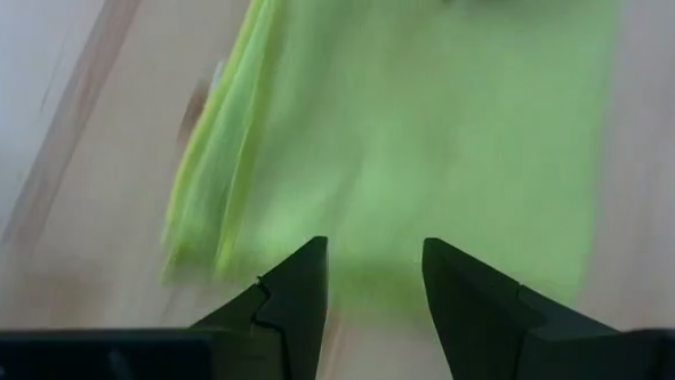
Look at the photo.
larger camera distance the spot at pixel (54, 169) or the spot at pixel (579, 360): the spot at pixel (54, 169)
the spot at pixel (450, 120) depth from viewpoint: 0.15m
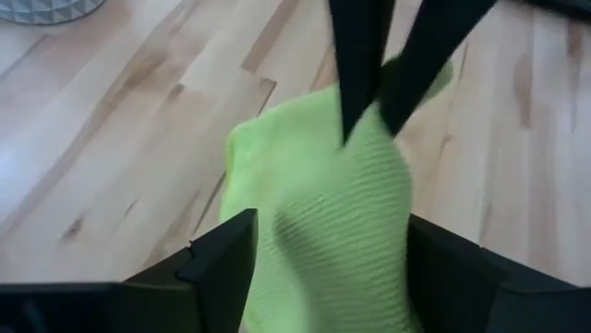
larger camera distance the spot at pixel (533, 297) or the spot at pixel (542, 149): the spot at pixel (542, 149)
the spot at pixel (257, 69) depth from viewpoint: 0.31m
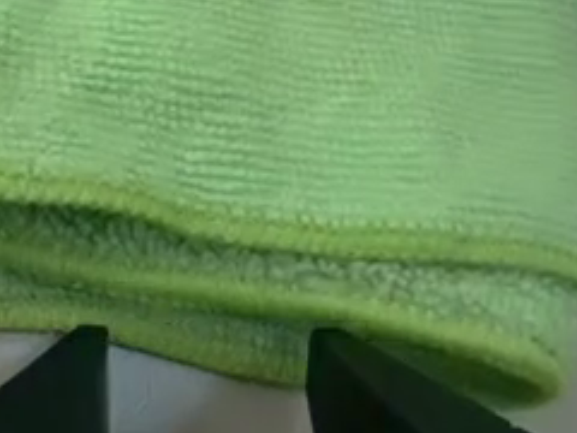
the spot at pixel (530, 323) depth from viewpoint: 0.11m
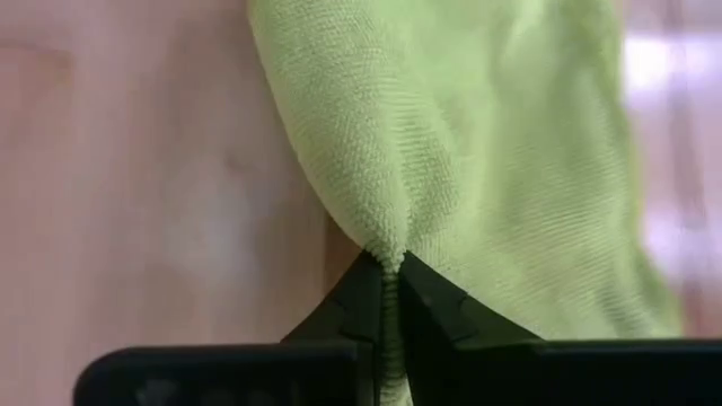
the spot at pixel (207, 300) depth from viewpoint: 0.12m
